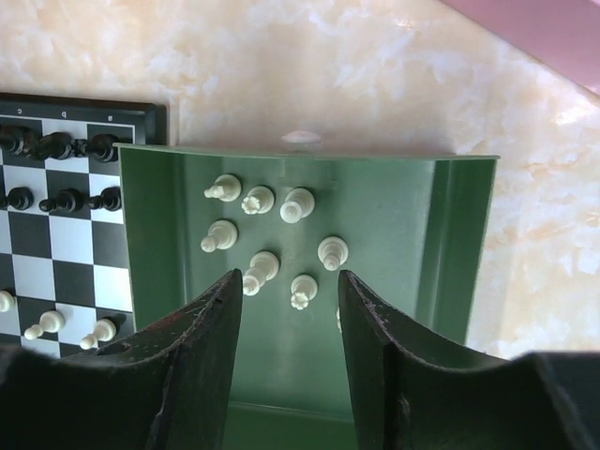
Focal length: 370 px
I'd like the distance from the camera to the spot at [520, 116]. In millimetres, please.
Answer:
211
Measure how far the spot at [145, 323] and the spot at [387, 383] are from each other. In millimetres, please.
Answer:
184
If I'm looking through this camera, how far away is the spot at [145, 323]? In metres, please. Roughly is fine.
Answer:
0.22
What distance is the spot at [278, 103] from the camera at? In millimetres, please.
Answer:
229
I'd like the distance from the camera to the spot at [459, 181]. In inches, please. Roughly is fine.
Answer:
8
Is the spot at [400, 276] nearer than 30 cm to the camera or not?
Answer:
yes
